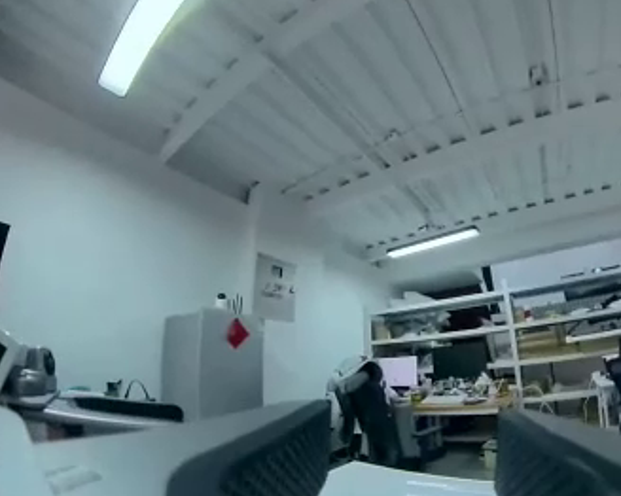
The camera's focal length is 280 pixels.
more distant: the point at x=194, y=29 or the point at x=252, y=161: the point at x=252, y=161
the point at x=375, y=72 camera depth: 2.26 m
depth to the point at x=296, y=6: 1.77 m
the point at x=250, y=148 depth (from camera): 3.23 m
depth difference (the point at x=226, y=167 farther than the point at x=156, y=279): 0.69 m
